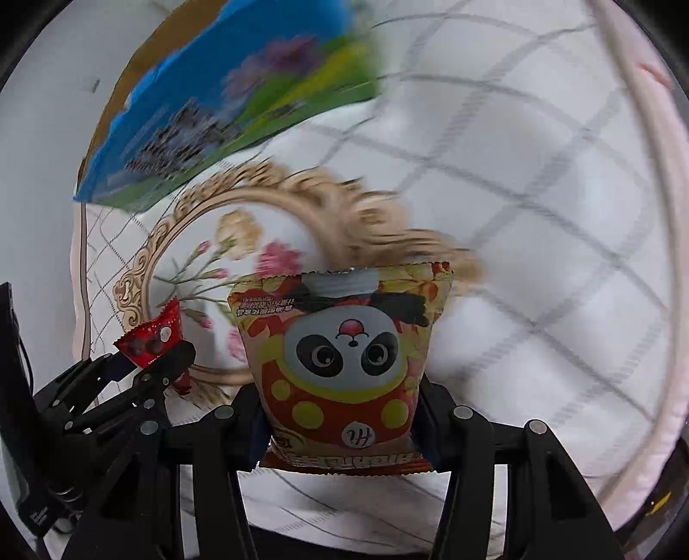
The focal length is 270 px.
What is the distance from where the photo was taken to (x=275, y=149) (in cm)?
19.0

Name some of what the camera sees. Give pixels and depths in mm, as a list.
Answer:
- panda bag (345, 370): 76 mm

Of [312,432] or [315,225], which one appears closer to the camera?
[312,432]

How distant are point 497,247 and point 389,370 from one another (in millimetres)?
88

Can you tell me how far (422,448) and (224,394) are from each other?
0.156 m

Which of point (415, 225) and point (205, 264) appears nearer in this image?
point (415, 225)

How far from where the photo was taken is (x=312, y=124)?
17.4cm

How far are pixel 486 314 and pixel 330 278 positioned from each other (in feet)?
0.302

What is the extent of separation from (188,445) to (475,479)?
0.080 meters

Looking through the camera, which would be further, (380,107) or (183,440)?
(380,107)

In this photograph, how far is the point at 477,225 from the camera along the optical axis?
12.2cm

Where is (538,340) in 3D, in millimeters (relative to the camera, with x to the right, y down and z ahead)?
(99, 25, 108)

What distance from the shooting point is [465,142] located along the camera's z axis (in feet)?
0.376

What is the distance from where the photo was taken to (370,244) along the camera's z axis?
0.157 m

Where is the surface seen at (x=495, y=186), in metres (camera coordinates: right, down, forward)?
(0.075, -0.052, 0.110)

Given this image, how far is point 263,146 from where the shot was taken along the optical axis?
0.195 metres

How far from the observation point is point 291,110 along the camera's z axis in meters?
0.164

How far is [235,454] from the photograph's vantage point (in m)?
0.062
